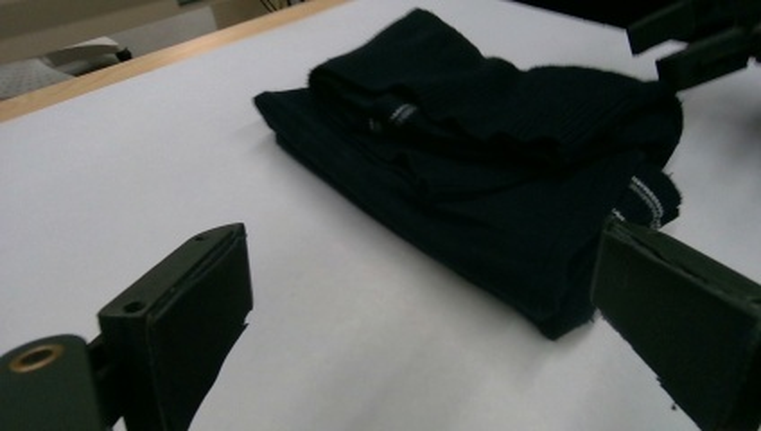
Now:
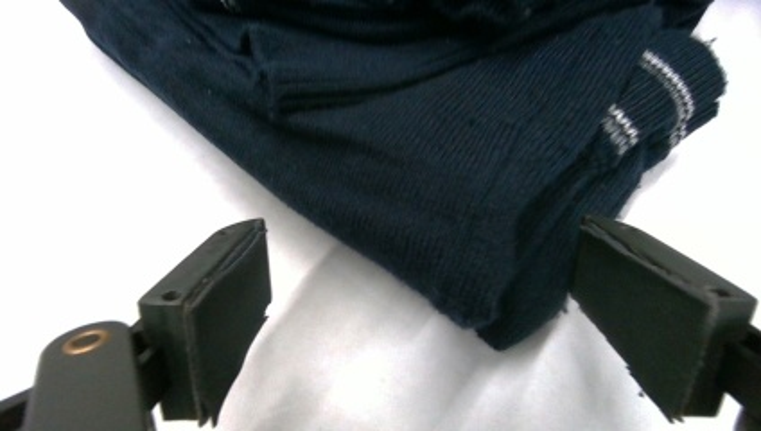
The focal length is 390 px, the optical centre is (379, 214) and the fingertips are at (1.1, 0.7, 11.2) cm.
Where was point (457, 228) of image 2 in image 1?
[537, 265]
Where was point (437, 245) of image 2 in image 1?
[526, 273]
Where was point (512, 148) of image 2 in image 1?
[563, 227]
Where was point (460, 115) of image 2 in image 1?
[532, 209]
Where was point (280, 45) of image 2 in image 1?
[419, 162]
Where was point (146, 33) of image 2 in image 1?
[336, 149]
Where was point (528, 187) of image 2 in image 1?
[572, 247]
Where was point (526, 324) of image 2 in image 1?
[569, 322]
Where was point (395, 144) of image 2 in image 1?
[500, 222]
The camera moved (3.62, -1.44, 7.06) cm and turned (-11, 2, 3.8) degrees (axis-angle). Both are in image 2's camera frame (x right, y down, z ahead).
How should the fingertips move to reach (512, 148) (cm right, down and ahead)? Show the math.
Match in image 1: (563, 227)
Lens distortion: small, but the parallax is too slight for a reliable depth
Depth ≈ 8.6 cm
Right of the camera = (x − centre x) × depth / focal length = (512 − 379) × 8.6 / 390 = 2.9 cm
Down from the camera = (y − centre y) × depth / focal length = (148 − 214) × 8.6 / 390 = -1.5 cm
From the fingertips = (right, down, depth) − fingertips = (2.9, -1.5, 8.6) − (1.1, 0.7, 11.2) = (1.8, -2.2, -2.6) cm
Between the fingers? no
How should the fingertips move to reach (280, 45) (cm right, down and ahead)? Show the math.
Match in image 1: (419, 162)
Lens distortion: small
With the camera's turn undone = (419, 162) rotated by (11, -2, -3.8) degrees = (401, 81)
Shift in x = 401 − 280 = 121 px
Pixels from centre = 401 − 379 = 22 px
Depth = (focal length × move right − pixels from centre × move ahead) / shift = (390 × 3.62 − 22 × 7.06) / 121 = (1411.8 − 155.32) / 121 = 1256.48 / 121 = 10.4 cm
Right of the camera = (x − centre x) × depth / focal length = (280 − 379) × 10.4 / 390 = -2.6 cm
Down from the camera = (y − centre y) × depth / focal length = (45 − 214) × 10.4 / 390 = -4.5 cm
From the fingertips = (right, down, depth) − fingertips = (-2.6, -4.5, 10.4) − (1.1, 0.7, 11.2) = (-3.7, -5.2, -0.8) cm
Between the fingers? no
